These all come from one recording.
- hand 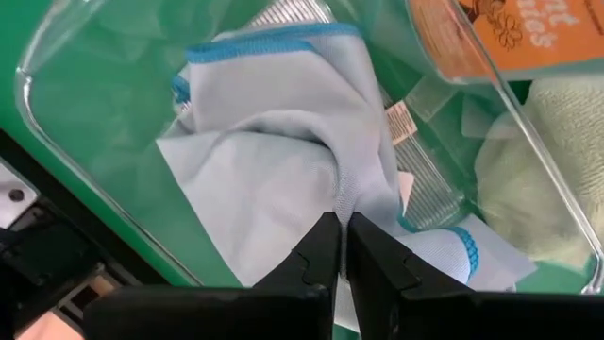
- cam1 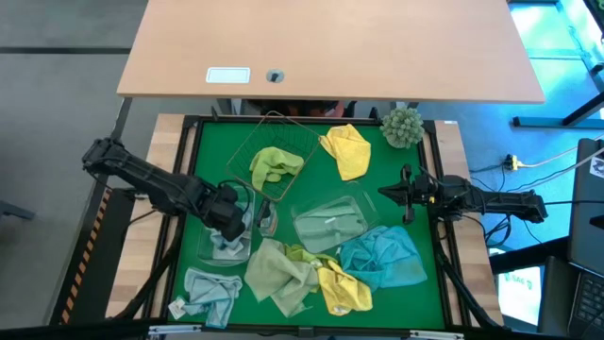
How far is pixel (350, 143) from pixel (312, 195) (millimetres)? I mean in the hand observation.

25mm

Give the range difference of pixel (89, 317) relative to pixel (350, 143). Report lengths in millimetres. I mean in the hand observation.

-75mm

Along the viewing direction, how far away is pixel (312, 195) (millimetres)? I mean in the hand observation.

116mm

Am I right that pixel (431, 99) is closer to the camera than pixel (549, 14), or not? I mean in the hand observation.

nope

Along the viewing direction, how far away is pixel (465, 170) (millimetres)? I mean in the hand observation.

233mm

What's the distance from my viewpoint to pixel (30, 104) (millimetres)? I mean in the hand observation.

222mm

